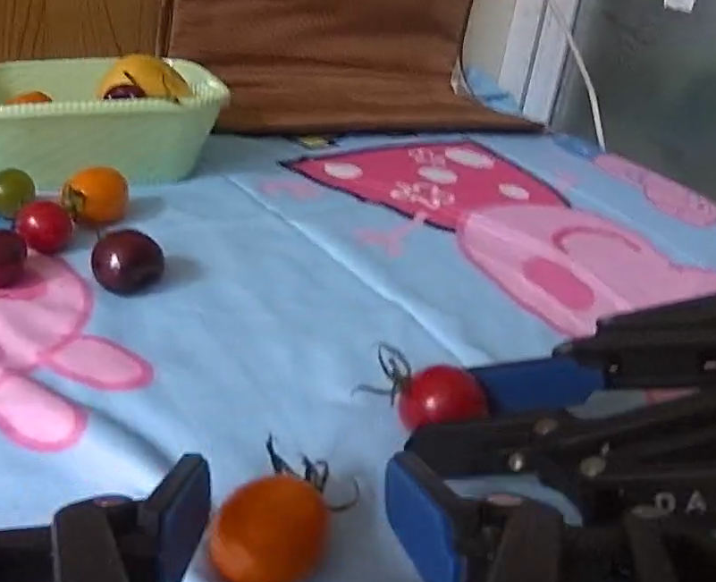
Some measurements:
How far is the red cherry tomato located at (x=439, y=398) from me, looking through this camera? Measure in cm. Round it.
21
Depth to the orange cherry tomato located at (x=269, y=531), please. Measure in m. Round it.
0.15
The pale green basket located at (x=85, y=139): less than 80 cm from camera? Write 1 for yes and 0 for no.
1
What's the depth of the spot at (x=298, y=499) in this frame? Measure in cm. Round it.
16
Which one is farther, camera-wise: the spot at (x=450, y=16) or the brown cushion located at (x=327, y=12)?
spot at (x=450, y=16)
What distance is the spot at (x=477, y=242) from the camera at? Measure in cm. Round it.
37
